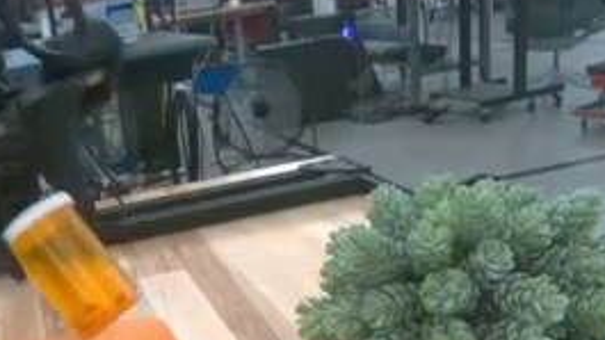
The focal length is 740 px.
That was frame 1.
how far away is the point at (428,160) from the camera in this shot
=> 3.56 m
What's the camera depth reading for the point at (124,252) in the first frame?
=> 0.72 m
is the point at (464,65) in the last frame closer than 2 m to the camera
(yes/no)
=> no
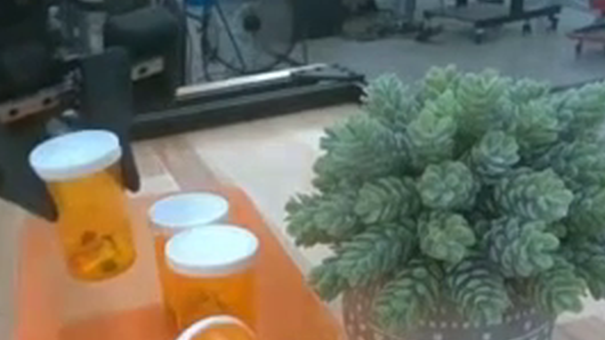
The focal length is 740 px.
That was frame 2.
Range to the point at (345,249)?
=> 0.31 m
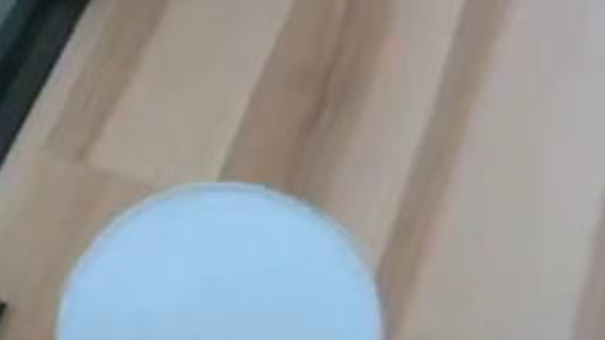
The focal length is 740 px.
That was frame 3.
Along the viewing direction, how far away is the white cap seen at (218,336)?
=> 0.10 m
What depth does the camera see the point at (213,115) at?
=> 0.20 m
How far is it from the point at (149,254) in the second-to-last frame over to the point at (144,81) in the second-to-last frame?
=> 0.10 m
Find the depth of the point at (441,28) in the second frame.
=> 4.12 m
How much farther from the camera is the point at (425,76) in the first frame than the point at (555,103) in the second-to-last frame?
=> 3.68 m
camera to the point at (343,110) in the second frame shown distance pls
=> 0.81 m
